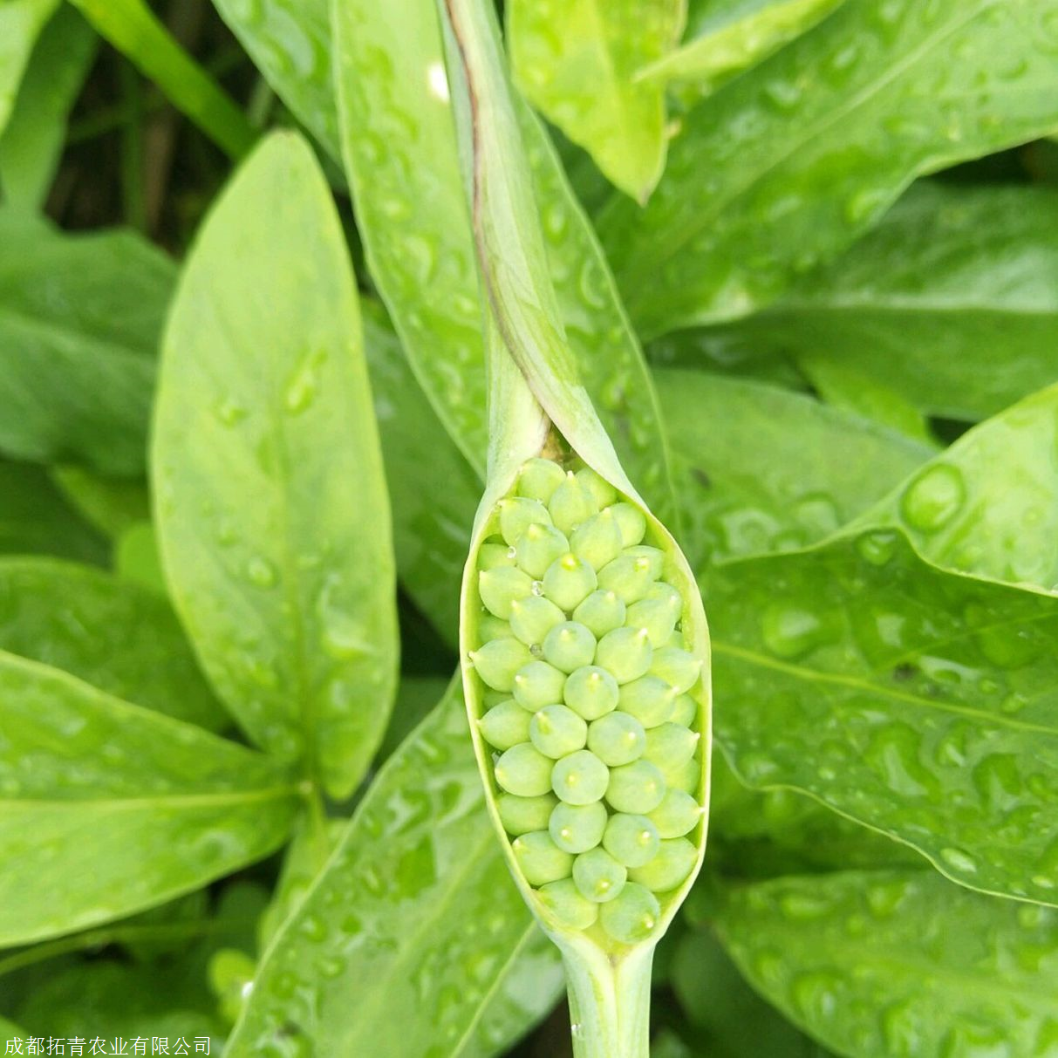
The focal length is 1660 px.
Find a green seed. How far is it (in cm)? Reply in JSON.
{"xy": [666, 865], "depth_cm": 7.8}
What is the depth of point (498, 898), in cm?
11.0
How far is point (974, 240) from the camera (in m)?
0.139
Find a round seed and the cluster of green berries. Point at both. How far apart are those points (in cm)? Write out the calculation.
Round seed: at (631, 914), depth ≈ 7.7 cm
Cluster of green berries: at (590, 700), depth ≈ 7.9 cm
Offset across the image ≈ 1.0 cm
Depth offset = 7.9 − 7.7 = 0.2 cm
Distance = √(offset across the image² + depth offset²) = √(1.0² + 0.2²) = 1.0 cm
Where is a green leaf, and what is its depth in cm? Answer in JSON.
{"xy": [279, 472], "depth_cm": 12.2}
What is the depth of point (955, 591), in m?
0.098
